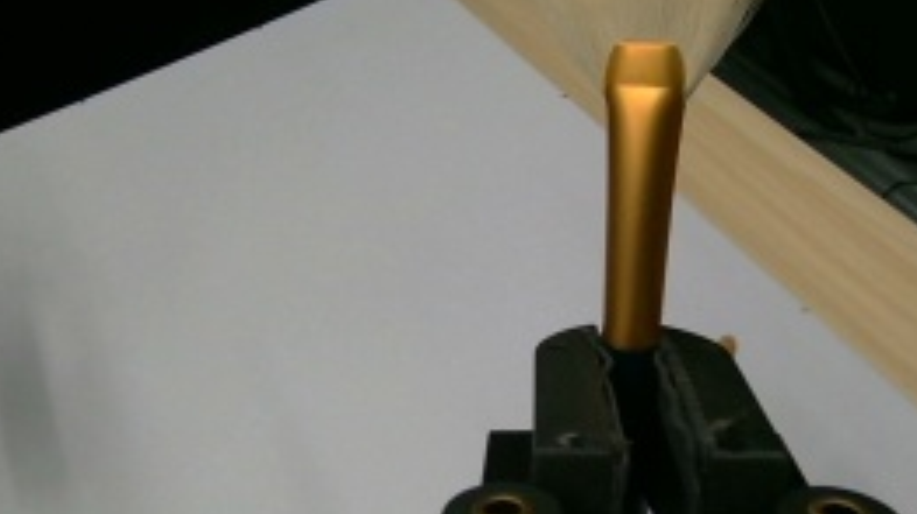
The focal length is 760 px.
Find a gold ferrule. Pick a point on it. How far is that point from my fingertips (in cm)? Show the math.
Where the fingertips would meet: at (608, 376), depth ~ 11.2 cm
Gold ferrule: at (645, 68), depth ~ 8.4 cm
Ahead = object depth - fingertip depth = 8.4 - 11.2 = -2.8 cm
Right of the fingertips ~ 0.2 cm
Down from the fingertips ~ -3.6 cm
Distance = sqrt(ahead**2 + right**2 + down**2) = sqrt((-2.8)**2 + 0.2**2 + (-3.6)**2) = 4.6 cm
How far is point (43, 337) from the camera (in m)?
0.384
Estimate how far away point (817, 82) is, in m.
1.445
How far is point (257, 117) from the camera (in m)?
0.472
